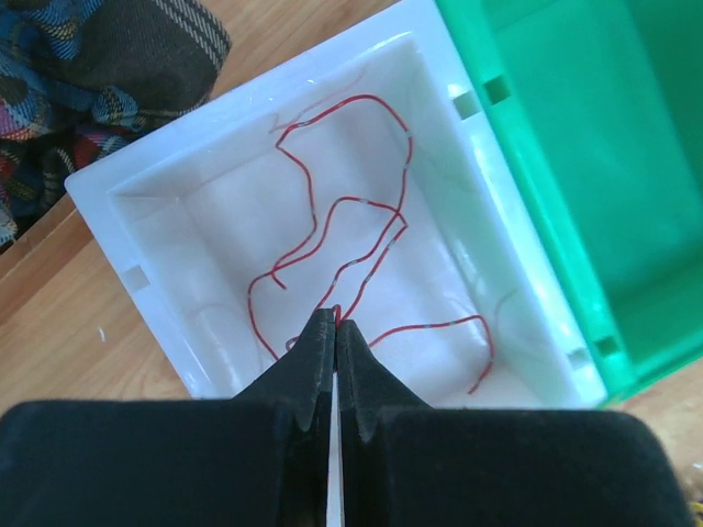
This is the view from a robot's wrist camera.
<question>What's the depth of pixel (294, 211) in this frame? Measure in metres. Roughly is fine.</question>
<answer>0.22 m</answer>
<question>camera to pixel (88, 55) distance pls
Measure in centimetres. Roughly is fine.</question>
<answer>13 cm</answer>
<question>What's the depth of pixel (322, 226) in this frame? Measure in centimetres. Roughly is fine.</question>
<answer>22 cm</answer>
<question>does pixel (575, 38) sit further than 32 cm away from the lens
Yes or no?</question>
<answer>No</answer>
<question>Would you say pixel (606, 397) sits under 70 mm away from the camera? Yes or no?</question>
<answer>No</answer>
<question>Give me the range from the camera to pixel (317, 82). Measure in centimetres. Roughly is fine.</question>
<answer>14 cm</answer>
